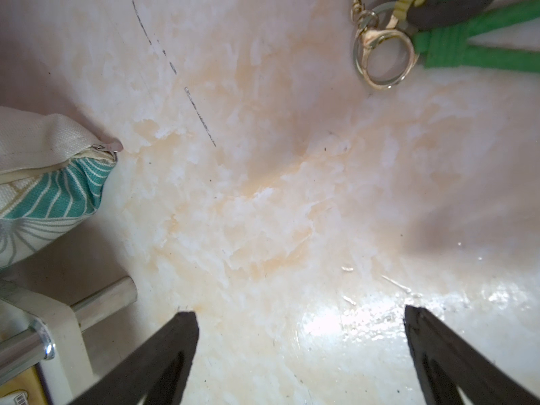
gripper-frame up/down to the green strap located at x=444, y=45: up: 3.9 in
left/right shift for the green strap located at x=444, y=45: right: 2.3 in
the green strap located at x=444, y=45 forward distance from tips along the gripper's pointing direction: 1.8 in
